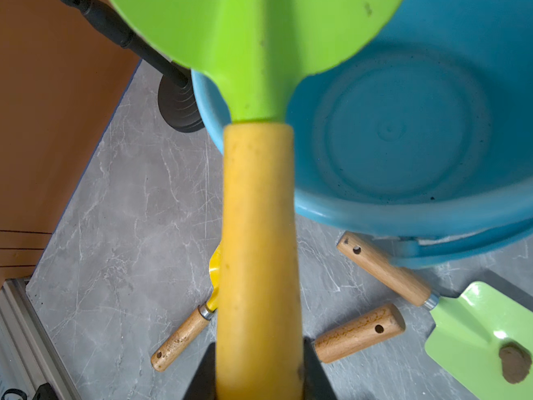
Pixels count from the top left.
What planar move lines the claw up with the light-blue bucket located at x=493, y=108, no forward motion?
A: right by 18.4 centimetres and down by 5.3 centimetres
B: left by 18.4 centimetres and down by 5.3 centimetres
C: left by 18.4 centimetres and up by 5.3 centimetres
D: right by 18.4 centimetres and up by 5.3 centimetres

D

How long is a straight line from the fingertips to the green blade located at x=479, y=320?
A: 21.4 centimetres
B: 40.5 centimetres

A

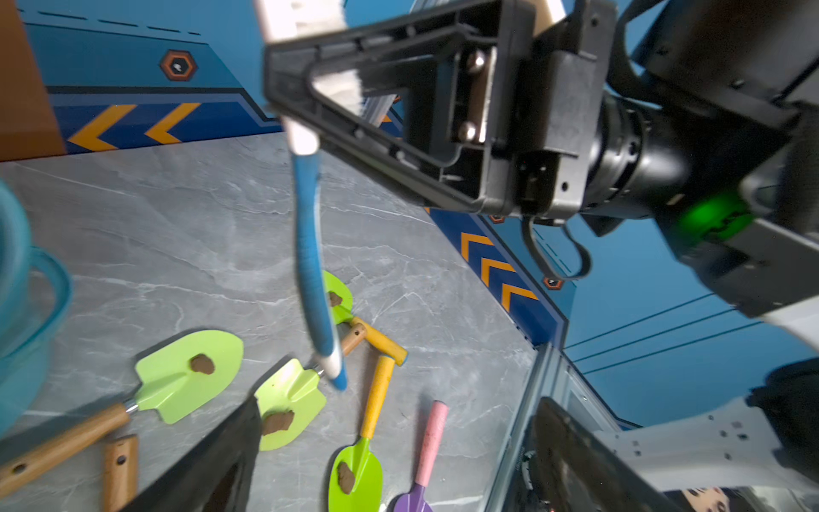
What planar move lines the claw up with the white-bristled brush located at x=288, y=18, no forward motion?
A: left by 3.4 centimetres and down by 10.8 centimetres
B: right by 3.4 centimetres and down by 10.8 centimetres
C: left by 3.4 centimetres and up by 10.8 centimetres
D: right by 3.4 centimetres and up by 10.8 centimetres

C

How long is a straight line from the fingertips to the leaf-shaped green trowel located at x=192, y=368?
A: 21.0 centimetres
B: 33.5 centimetres

B

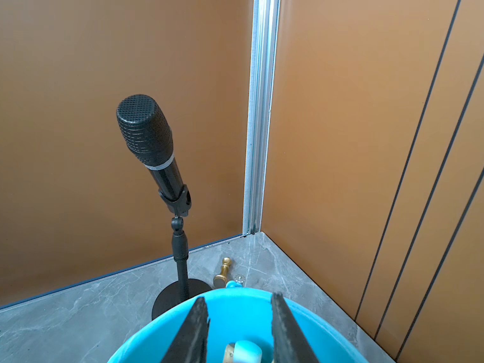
How long is a straight line from the fingertips to the light-blue bucket located at x=239, y=307?
A: 23.4 centimetres
B: 13.2 centimetres

B

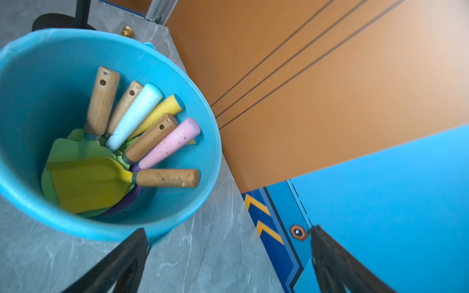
How long is a straight line from the fingertips to the yellow blade located at x=91, y=182?
A: 36.5 centimetres
B: 22.1 centimetres
C: 8.1 centimetres
D: 13.3 centimetres

B

